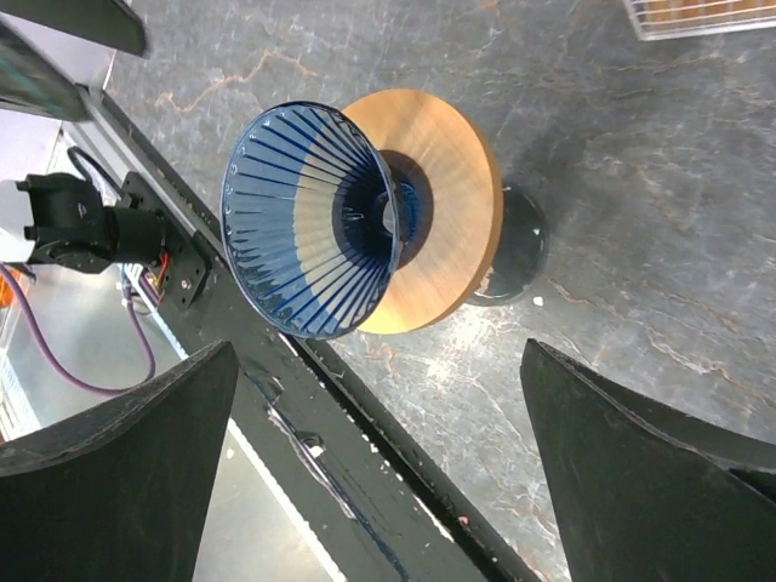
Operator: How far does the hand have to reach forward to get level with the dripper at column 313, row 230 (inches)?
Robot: 4.1
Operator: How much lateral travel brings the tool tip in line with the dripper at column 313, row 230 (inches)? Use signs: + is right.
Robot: -1.3
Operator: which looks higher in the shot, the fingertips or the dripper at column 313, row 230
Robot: the dripper at column 313, row 230
